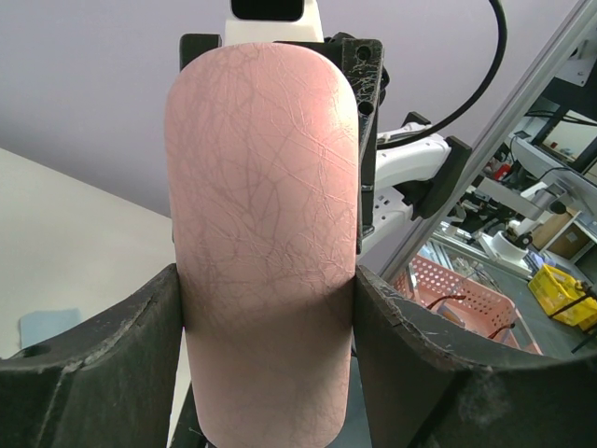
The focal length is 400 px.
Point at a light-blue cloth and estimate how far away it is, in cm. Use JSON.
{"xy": [42, 324], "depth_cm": 51.3}
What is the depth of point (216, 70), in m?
0.113
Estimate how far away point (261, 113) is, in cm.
11.2
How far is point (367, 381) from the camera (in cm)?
12.4
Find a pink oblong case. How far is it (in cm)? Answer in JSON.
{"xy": [261, 131], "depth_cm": 11.2}
